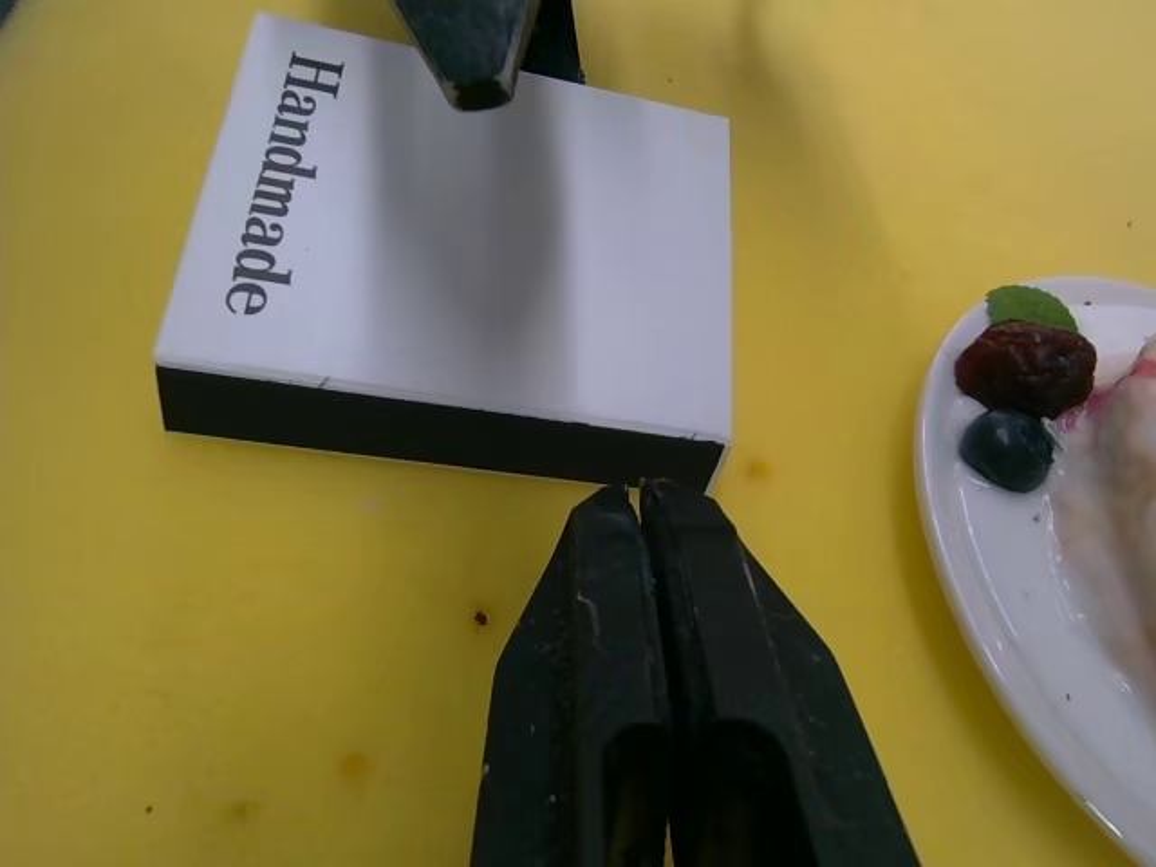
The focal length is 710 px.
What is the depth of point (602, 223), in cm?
11.5
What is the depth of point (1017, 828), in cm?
10.5
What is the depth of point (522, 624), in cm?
7.0
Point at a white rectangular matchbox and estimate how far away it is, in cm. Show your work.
Pixel: (419, 280)
Edges: (193, 219), (730, 291)
Size in the image = sqrt((730 - 193)^2 + (291 - 219)^2) = 542 px
Physical size: about 8.2 cm
Depth = focal length * physical size / size in the image = 710 * 8.2 / 542 = 10.7 cm
